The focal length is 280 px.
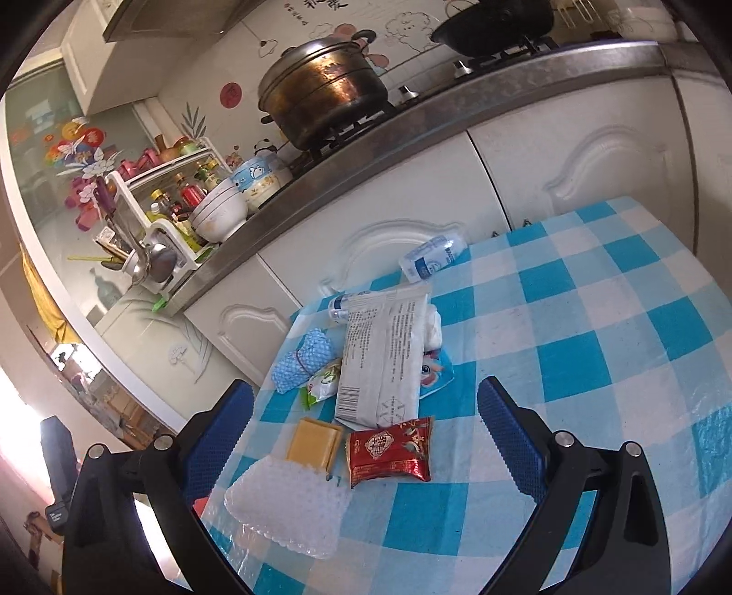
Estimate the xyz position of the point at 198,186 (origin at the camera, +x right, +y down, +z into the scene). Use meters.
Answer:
(-0.478, -0.329, 0.638)

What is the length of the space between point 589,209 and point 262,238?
1.713 feet

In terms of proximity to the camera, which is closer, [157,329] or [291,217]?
[291,217]

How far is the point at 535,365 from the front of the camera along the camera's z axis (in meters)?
0.20

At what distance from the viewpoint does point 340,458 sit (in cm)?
23.3

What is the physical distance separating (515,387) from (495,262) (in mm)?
181

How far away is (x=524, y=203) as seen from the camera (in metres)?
0.34

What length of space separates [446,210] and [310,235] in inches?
8.72

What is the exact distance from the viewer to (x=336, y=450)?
0.23m

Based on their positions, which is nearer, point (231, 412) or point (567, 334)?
point (231, 412)

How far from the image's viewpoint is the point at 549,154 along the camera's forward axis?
28.2 cm

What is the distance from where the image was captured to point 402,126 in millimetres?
292

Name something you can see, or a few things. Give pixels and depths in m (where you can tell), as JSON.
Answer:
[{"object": "red packet", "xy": [389, 450], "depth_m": 0.195}, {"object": "white foam net", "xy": [288, 503]}, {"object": "long white packet", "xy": [384, 356], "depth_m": 0.246}, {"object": "large pot", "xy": [324, 100], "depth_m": 0.433}, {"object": "yellow box", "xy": [313, 444], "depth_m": 0.242}, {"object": "green packet", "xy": [322, 387], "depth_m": 0.291}]

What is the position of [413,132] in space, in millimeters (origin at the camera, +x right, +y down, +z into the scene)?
(55, -207, 295)

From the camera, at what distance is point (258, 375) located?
80.1 cm

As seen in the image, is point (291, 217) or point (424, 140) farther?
point (291, 217)

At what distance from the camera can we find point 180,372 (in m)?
0.71

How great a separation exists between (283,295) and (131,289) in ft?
1.83
